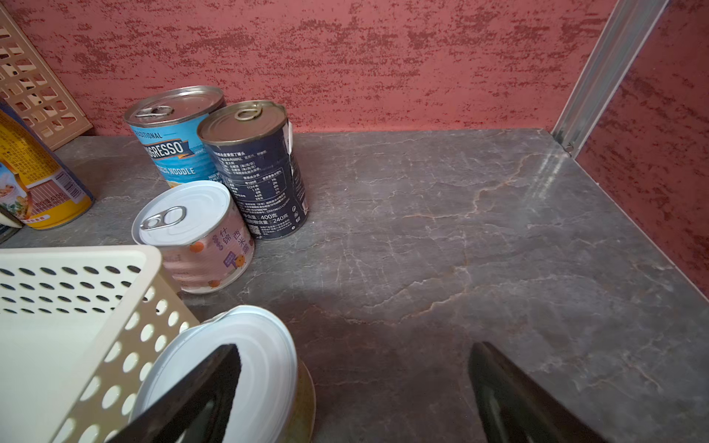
The distance between the lens and the dark can at (245, 134) is 7.7 inches.
The real width of the dark can at (245, 134) is roughly 2.5 inches.
Of the slim yellow can at (55, 205) and the blue can at (163, 119), the lower depth value goes to the blue can.
